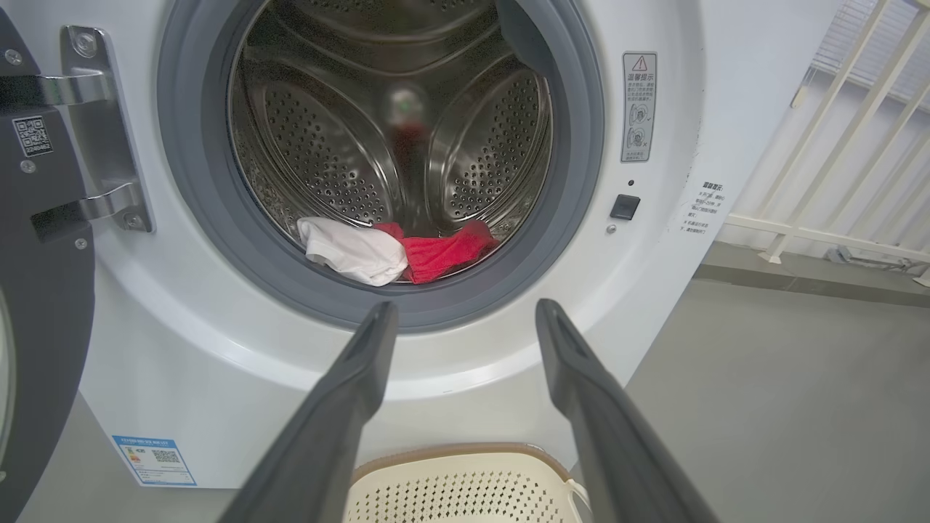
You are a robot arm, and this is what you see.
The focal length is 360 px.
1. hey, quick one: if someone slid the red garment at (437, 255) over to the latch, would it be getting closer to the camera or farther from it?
Closer
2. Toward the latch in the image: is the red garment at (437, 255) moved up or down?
Up
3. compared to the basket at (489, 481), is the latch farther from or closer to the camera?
Closer
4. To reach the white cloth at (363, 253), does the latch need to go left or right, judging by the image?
Right
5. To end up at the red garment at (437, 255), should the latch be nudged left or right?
Right
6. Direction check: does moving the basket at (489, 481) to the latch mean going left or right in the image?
Left
